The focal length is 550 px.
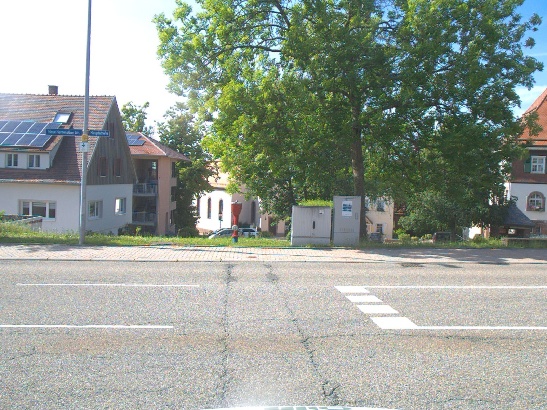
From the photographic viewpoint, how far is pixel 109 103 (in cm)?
4243

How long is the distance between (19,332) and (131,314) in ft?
4.60

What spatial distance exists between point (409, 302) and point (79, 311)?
4.75 metres

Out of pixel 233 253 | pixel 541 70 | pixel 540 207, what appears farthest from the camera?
pixel 540 207

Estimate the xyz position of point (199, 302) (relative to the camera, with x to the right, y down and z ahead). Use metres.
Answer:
(-1.09, 1.37, 8.16)

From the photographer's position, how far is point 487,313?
7.67 m

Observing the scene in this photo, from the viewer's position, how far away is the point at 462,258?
1397 centimetres

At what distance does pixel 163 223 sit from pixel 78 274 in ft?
181

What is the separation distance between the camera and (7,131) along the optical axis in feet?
133

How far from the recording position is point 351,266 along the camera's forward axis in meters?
12.5

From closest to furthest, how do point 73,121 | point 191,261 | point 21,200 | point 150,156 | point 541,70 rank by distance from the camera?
point 191,261
point 541,70
point 21,200
point 73,121
point 150,156

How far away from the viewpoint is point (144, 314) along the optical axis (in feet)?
24.1

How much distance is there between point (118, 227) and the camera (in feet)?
150

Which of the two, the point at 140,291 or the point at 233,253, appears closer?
the point at 140,291

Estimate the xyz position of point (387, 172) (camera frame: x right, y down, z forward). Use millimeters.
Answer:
(4304, -1160, 20739)

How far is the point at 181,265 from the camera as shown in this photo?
1236 centimetres

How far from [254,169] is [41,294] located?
8693mm

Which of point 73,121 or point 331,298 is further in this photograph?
point 73,121

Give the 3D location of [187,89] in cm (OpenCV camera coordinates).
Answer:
(-279, -356, 1789)

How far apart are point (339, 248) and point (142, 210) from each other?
174 ft

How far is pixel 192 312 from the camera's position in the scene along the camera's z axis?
745cm

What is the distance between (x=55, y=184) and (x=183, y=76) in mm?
23273

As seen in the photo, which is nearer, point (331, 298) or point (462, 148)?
point (331, 298)
